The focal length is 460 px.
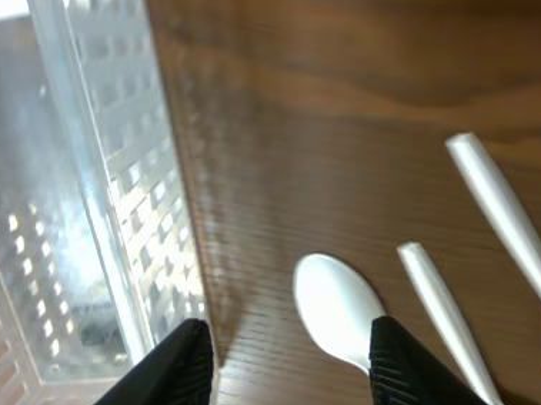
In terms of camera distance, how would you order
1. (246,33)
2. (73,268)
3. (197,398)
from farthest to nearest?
(73,268) > (246,33) > (197,398)

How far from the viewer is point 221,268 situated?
228 mm

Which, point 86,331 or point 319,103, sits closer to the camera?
point 319,103

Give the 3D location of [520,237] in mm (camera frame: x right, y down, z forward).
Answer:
(114, 16, 208)

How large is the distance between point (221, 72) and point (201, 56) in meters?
0.01

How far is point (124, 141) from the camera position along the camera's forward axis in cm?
21.0

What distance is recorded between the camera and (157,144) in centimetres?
20.9

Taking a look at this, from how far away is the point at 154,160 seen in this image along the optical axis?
0.21m

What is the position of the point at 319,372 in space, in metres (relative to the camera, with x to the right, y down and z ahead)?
(0.025, 0.089, 0.244)

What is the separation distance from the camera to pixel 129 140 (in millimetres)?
210

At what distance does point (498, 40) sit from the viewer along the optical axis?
18.0 centimetres

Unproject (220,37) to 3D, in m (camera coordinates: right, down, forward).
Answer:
(-0.021, -0.069, 0.191)

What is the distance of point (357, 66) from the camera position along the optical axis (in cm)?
18.9

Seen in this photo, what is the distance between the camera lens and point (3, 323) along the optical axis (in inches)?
9.87

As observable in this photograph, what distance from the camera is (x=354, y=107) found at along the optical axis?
0.20m

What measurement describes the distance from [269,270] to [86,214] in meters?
0.09

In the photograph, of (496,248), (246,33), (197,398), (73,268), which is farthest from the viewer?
(73,268)

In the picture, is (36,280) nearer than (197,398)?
No

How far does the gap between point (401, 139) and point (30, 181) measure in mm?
173

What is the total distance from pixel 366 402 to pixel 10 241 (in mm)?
200

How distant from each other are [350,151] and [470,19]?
2.81 inches

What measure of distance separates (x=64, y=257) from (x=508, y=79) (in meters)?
0.22

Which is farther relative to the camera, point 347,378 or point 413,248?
point 347,378
